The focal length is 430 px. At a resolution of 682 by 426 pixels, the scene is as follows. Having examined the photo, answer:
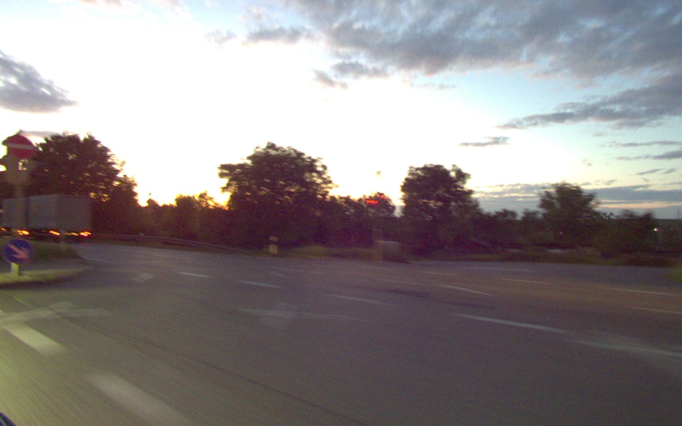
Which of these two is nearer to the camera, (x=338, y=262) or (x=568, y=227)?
(x=338, y=262)

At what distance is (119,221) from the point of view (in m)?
52.5

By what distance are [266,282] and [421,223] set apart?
48.9m

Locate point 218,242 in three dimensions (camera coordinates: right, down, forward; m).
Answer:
(-9.11, 2.14, 32.37)

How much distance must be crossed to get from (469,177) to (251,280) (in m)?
53.3

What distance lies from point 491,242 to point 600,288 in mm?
61570

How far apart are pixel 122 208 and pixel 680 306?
186 ft

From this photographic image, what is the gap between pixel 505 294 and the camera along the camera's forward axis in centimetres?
998

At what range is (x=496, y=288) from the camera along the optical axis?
1123 centimetres

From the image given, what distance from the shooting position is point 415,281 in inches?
503

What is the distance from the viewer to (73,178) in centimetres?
4788

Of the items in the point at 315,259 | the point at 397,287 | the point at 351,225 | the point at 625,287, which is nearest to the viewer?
the point at 397,287

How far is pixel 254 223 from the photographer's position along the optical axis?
30.0 m

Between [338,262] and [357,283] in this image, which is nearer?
[357,283]

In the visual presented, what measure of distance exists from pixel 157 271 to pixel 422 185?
50140 mm

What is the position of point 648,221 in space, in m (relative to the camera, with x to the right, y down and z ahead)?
(27.87, 0.77, 38.41)

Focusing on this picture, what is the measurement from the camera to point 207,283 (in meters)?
10.6

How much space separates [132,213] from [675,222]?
70744 mm

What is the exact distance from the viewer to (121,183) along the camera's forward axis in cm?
5296

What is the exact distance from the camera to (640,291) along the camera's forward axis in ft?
36.6

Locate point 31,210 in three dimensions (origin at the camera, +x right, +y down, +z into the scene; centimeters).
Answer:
(-2916, -24, 4142)

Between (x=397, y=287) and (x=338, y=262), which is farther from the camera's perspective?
(x=338, y=262)

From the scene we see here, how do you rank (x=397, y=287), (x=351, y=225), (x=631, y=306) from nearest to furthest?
(x=631, y=306) < (x=397, y=287) < (x=351, y=225)
